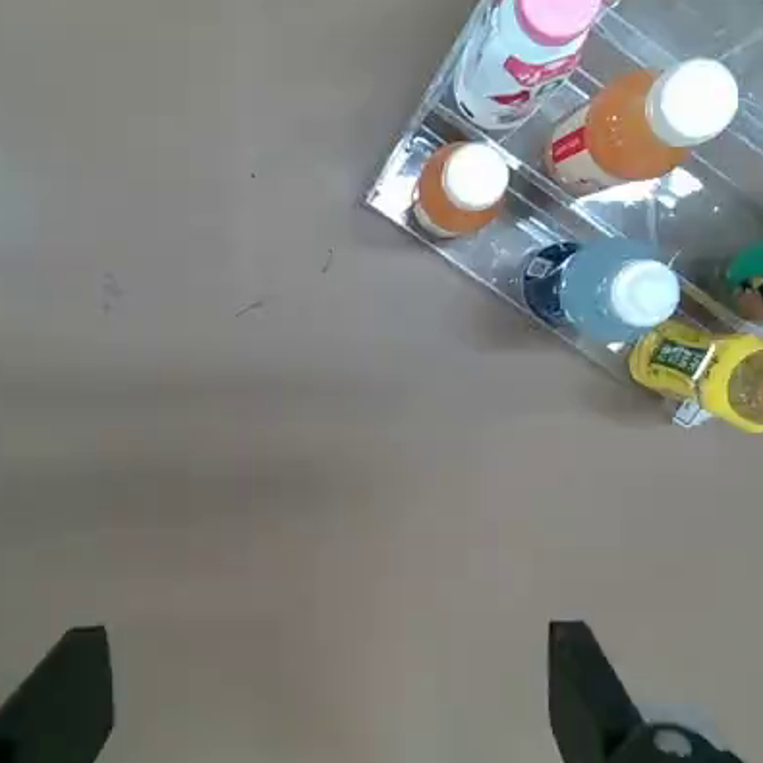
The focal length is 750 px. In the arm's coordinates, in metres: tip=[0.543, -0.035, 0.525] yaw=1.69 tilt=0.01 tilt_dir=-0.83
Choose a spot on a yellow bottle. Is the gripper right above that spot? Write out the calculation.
Yellow bottle: pixel (746, 381)
Spot straight below the gripper: (373, 358)
Gap right in the image ≈ 0.248 m
Gap up in the image ≈ 0.003 m
Image right, in the arm's axes = (cos(yaw), sin(yaw)) = (cos(1.69), sin(1.69)) = (-0.119, 0.993)
Image up, in the arm's axes = (-sin(yaw), cos(yaw)) = (-0.993, -0.119)
Move = gap right × image right + gap up × image up = 0.248 × (-0.119, 0.993) + 0.003 × (-0.993, -0.119) = (-0.032, 0.246) m
Goal = tip + move = (0.543, -0.035) + (-0.032, 0.246) = (0.511, 0.211) m
Distance to move = √((-0.032)² + 0.246²) = 0.248 m
Lined up (within 0.02 m)? 0.248 ≥ 0.02, so no
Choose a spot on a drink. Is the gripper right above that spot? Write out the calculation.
Drink: pixel (634, 132)
Spot straight below the gripper: (373, 358)
Gap right in the image ≈ 0.143 m
Gap up in the image ≈ 0.148 m
Image right, in the arm's axes = (cos(yaw), sin(yaw)) = (cos(1.69), sin(1.69)) = (-0.119, 0.993)
Image up, in the arm's axes = (-sin(yaw), cos(yaw)) = (-0.993, -0.119)
Move = gap right × image right + gap up × image up = 0.143 × (-0.119, 0.993) + 0.148 × (-0.993, -0.119) = (-0.164, 0.124) m
Goal = tip + move = (0.543, -0.035) + (-0.164, 0.124) = (0.379, 0.089) m
Distance to move = √((-0.164)² + 0.124²) = 0.206 m
Lined up (within 0.02 m)? 0.206 ≥ 0.02, so no
